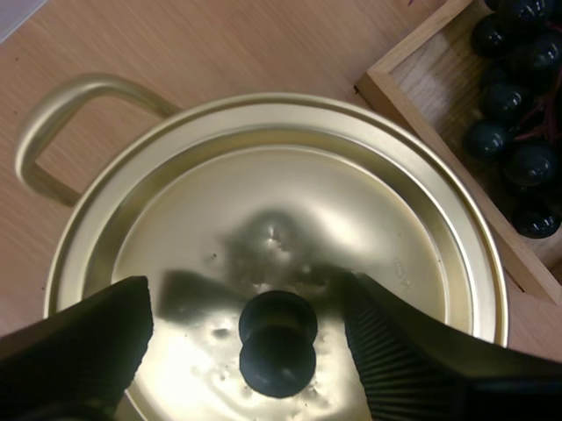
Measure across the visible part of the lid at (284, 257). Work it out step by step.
Real size: about 16.1 cm
Endpoints: (55, 257), (497, 257)
Size in pixels = 497 - 55 = 442 px
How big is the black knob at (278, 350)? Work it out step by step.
Real size: about 3.5 cm
Endpoints: (278, 291), (278, 397)
Size in pixels = 397 - 291 = 106 px
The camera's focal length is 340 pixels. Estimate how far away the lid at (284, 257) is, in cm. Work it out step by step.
Depth = focal length * real size / size in pixels = 340 * 16.1 / 442 = 12.4 cm
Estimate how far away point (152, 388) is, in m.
0.134
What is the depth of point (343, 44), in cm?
19.3
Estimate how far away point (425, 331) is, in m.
0.073
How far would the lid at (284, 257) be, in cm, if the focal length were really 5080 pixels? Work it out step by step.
Depth = focal length * real size / size in pixels = 5080 * 16.1 / 442 = 185.0 cm
